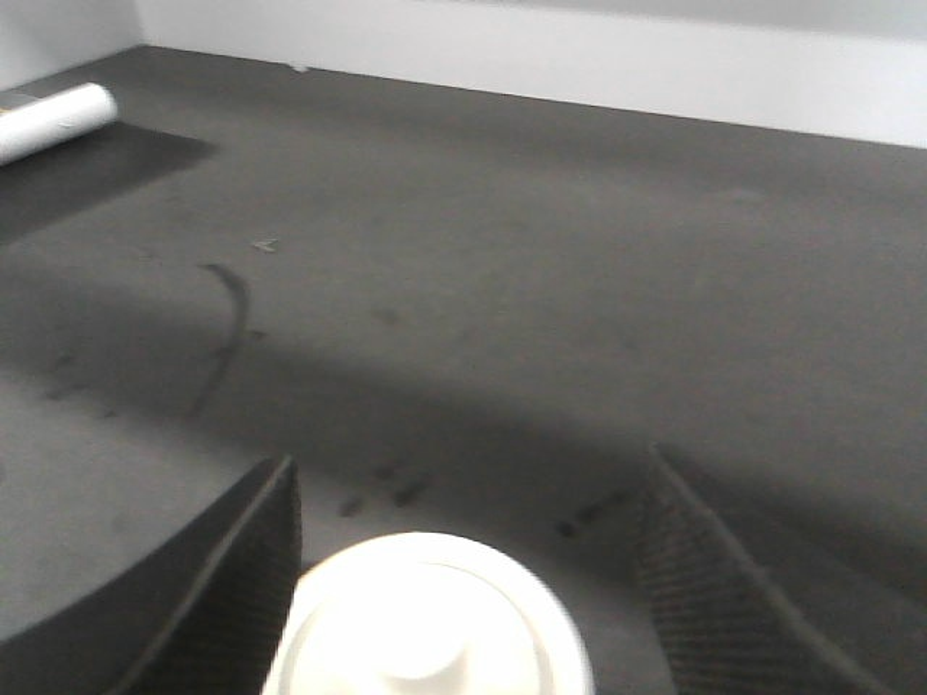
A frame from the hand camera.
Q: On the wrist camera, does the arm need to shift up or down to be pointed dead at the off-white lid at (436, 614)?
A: Move the hand down.
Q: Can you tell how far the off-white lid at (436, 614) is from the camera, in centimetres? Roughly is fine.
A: About 17 centimetres from the camera.
